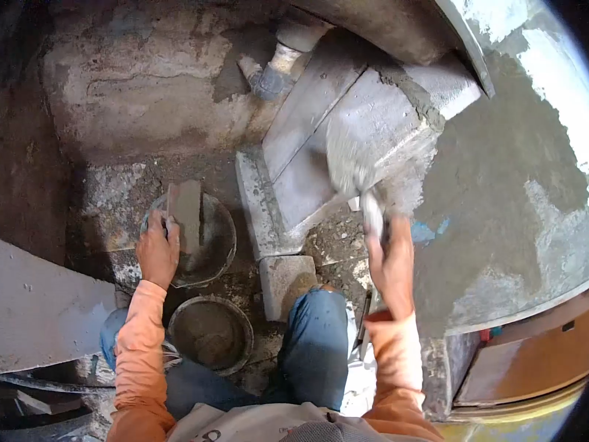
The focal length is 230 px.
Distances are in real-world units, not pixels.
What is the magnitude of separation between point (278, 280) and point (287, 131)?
0.50 metres

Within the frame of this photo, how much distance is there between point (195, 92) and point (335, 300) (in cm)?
72.2

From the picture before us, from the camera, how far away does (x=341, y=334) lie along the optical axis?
1.686ft

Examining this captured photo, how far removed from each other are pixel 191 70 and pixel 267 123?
37.6 centimetres

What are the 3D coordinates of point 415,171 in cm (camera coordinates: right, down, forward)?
(68.8, -28.1, 113.0)

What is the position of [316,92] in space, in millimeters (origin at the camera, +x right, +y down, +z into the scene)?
(68, -367, 573)

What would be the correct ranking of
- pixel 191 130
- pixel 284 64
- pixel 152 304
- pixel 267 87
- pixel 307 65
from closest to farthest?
pixel 152 304
pixel 284 64
pixel 267 87
pixel 307 65
pixel 191 130

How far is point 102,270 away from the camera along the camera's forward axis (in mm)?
544

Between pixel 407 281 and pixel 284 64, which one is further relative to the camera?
pixel 284 64

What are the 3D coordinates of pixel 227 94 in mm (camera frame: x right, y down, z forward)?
(-206, -402, 618)

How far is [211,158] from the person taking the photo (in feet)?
2.85

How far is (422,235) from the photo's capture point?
1095 mm

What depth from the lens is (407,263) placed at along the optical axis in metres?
0.31

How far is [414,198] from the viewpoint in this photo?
1147 mm

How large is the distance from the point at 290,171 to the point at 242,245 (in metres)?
0.32

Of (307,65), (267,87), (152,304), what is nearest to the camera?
(152,304)

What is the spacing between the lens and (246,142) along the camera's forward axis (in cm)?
88.3

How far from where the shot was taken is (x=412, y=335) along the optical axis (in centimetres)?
31.8

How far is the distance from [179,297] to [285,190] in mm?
520

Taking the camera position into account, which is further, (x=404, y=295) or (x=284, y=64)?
(x=284, y=64)

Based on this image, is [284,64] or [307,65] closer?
[284,64]

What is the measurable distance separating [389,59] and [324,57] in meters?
0.22

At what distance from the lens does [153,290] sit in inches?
12.44
